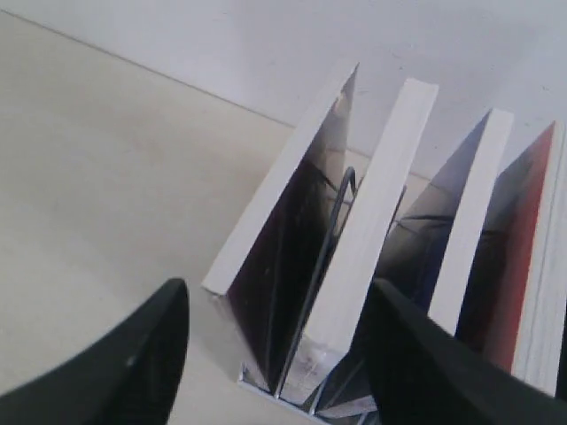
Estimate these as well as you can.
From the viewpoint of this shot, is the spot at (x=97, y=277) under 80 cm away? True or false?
True.
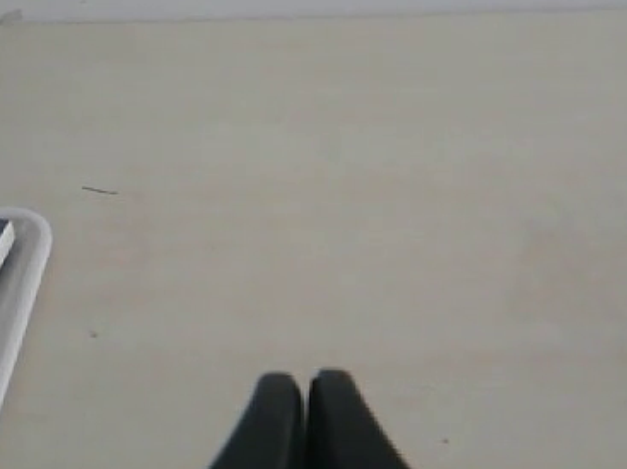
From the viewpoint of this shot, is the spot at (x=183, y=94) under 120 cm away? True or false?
True.
